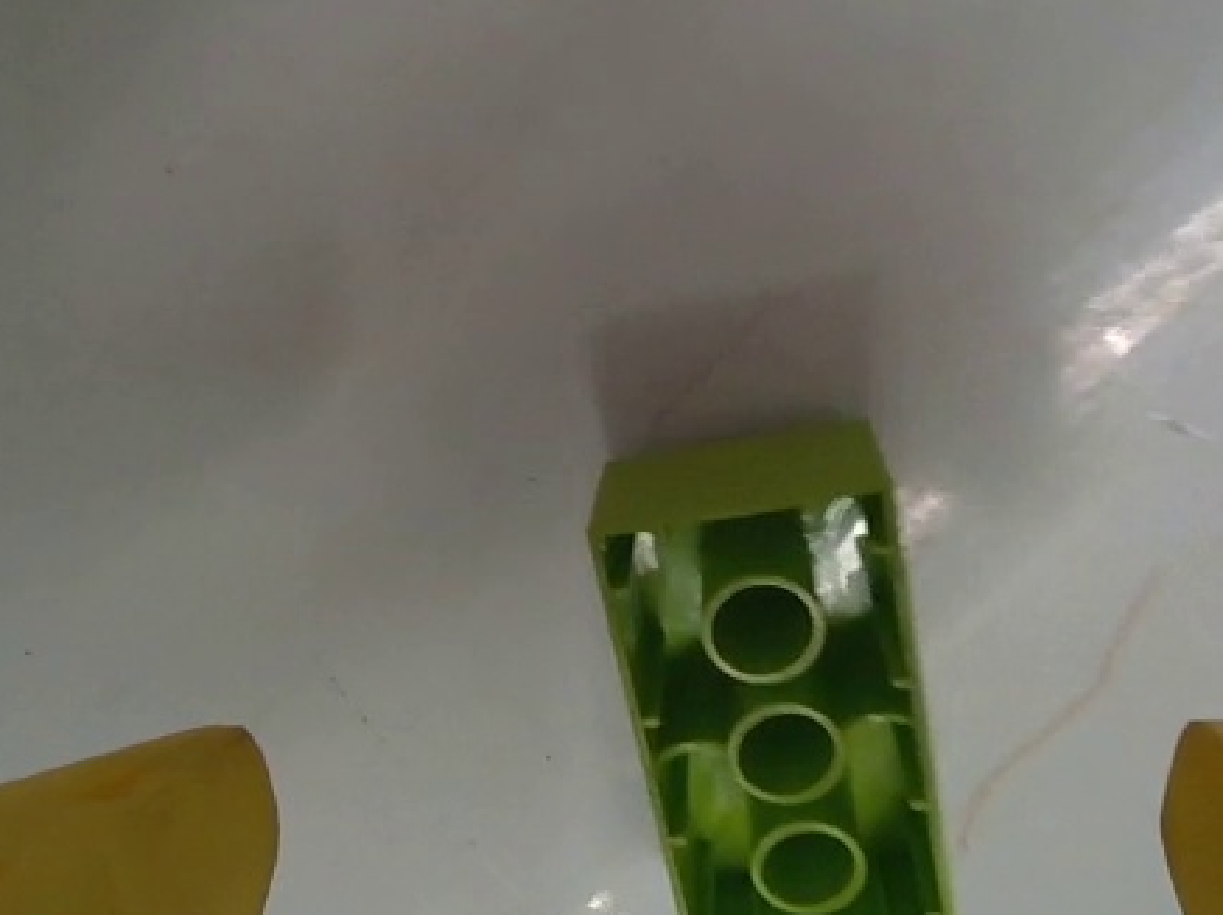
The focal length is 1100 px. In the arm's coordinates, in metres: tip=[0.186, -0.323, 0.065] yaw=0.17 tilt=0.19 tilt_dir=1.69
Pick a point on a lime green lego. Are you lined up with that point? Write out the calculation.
Lime green lego: at (748, 555)
Spot straight below the gripper: (713, 633)
Error right in the picture ~ 0.004 m
Error up in the picture ~ 0.010 m
Picture right, in the arm's axes = (cos(yaw), sin(yaw)) = (cos(0.17), sin(0.17)) = (0.986, 0.169)
Picture up, in the arm's axes = (-sin(yaw), cos(yaw)) = (-0.169, 0.986)
Move = error right * picture right + error up * picture up = 0.004 * (0.986, 0.169) + 0.010 * (-0.169, 0.986) = (0.002, 0.011) m
Target = tip + move = (0.186, -0.323) + (0.002, 0.011) = (0.188, -0.312) m
Length of the move = sqrt(0.002**2 + 0.011**2) = 0.011 m
Lined up (within 0.02 m)? 0.011 < 0.02, so yes
